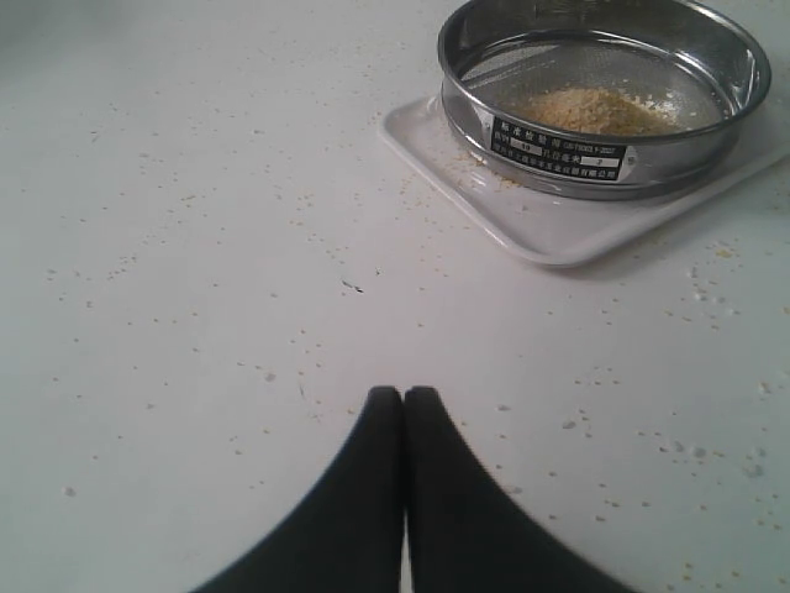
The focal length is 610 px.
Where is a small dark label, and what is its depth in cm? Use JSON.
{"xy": [538, 151], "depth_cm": 34.3}
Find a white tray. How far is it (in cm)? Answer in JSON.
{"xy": [547, 229], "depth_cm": 34.5}
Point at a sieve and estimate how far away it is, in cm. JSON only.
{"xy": [673, 56], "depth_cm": 44.1}
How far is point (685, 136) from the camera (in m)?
0.323
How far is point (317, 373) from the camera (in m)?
0.277
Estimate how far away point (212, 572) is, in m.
0.213
